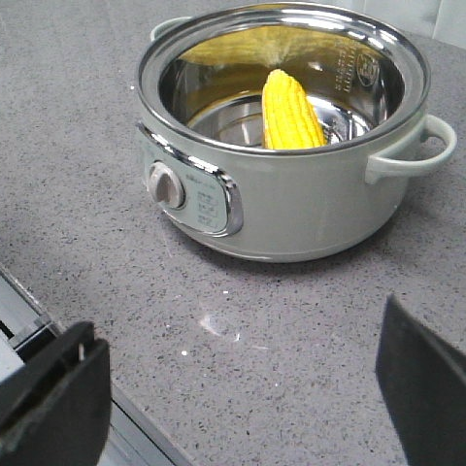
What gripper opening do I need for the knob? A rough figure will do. 36 mm.
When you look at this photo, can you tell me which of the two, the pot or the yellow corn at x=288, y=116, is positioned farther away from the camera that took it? The yellow corn.
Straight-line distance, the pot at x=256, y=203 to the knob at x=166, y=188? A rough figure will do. 75 mm.
